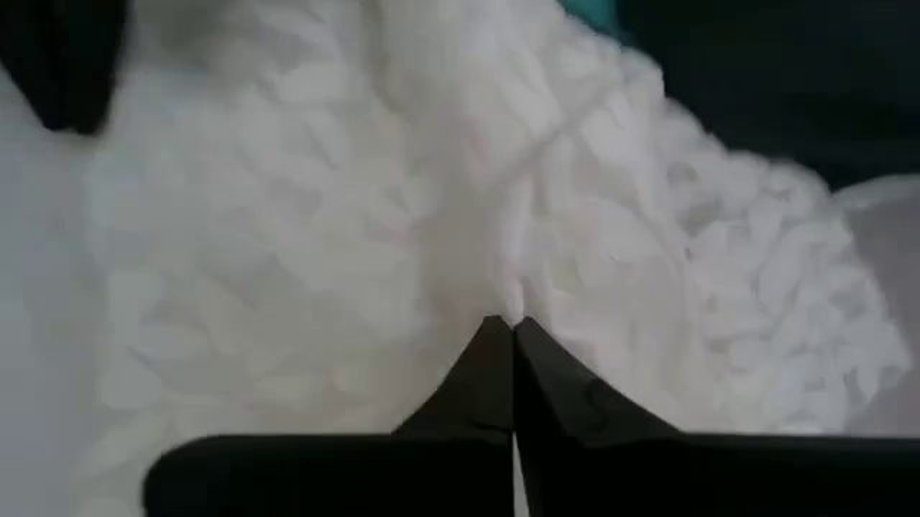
To be in line with the garment @ (794,72), the fingertips should slide 0.101 metres right.
To reach the white cloth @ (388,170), the hand has to go left.
The TCP, moving up or down in the tool frame to center on the garment @ (794,72), needs to go 0.060 metres up.
Ignoring sideways offset, the garment @ (794,72) is ahead of the fingertips along the tool axis by 0.071 metres.
